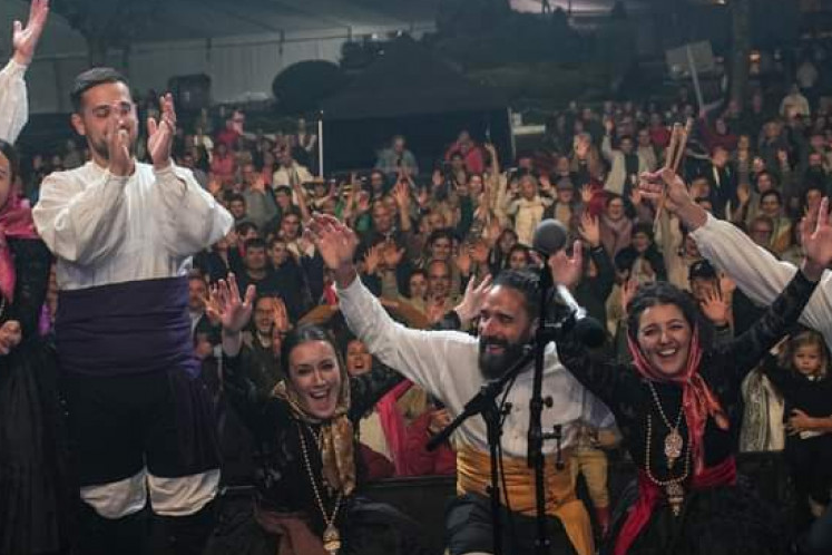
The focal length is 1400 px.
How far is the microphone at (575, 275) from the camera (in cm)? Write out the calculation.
Edge pixels: (535, 229), (603, 340)
Physical size across the view ≈ 28.8 cm
Size in the image = √((603 − 535)² + (340 − 229)²) = 130 px
Depth = focal length × physical size ÷ size in the image = 1400 × 28.8 ÷ 130 = 310.2 cm
